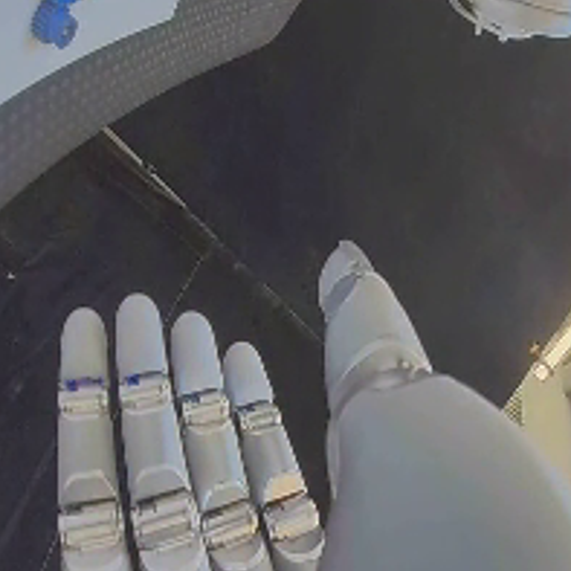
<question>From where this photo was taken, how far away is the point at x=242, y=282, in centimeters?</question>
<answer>Somewhere near 97.3 centimeters.</answer>
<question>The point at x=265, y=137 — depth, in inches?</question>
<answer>It's 37.4 inches away.</answer>
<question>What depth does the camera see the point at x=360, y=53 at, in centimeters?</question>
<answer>Its depth is about 89.7 centimeters.</answer>
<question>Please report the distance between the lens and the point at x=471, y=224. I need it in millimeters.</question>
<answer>The depth is 983 millimeters.</answer>
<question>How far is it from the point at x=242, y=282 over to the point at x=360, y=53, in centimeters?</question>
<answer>My estimate is 52.1 centimeters.</answer>
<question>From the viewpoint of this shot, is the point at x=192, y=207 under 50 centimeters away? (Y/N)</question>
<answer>N.</answer>
